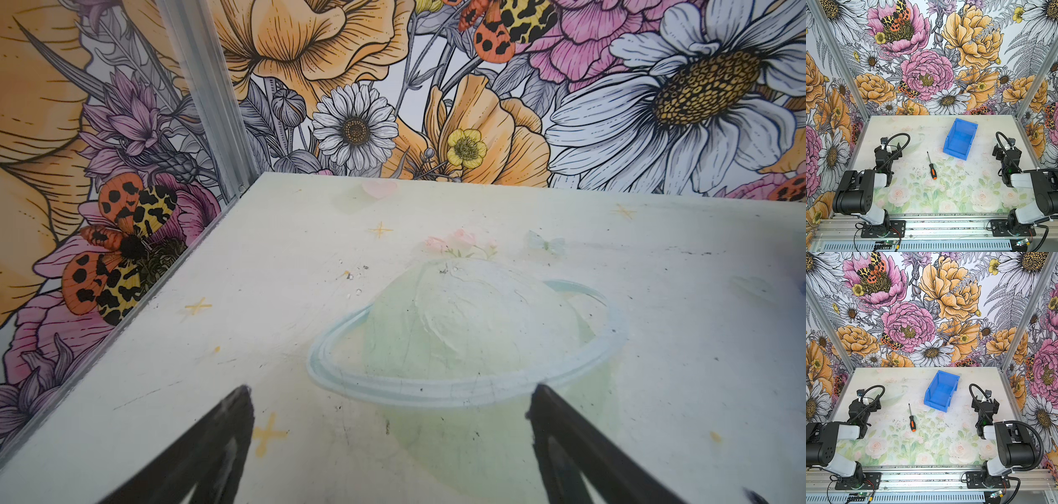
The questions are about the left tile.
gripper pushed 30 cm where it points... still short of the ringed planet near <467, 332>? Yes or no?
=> No.
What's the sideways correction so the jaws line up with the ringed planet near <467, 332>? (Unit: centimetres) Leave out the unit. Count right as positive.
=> +6.4
